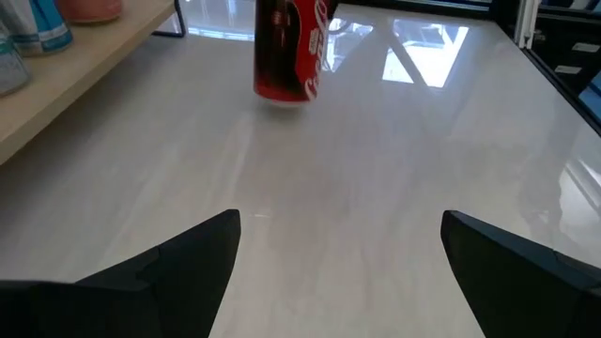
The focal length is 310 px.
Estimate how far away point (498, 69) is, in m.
0.424
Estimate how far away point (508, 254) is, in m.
0.072
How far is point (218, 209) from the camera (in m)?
0.226
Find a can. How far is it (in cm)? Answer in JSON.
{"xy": [291, 20], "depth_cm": 24.5}
